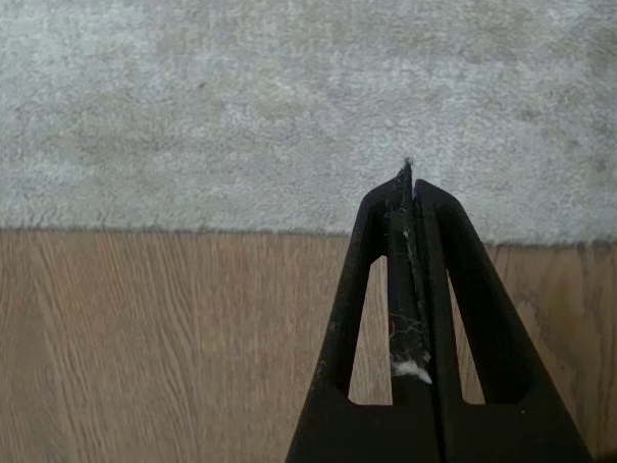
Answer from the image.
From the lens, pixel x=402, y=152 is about 48.0 centimeters away.
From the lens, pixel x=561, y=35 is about 43.8 centimeters away.
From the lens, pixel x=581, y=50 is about 44.0 centimeters away.
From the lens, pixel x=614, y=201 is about 47.1 centimeters away.
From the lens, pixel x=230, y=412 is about 58.9 centimeters away.
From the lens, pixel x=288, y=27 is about 45.9 centimeters away.
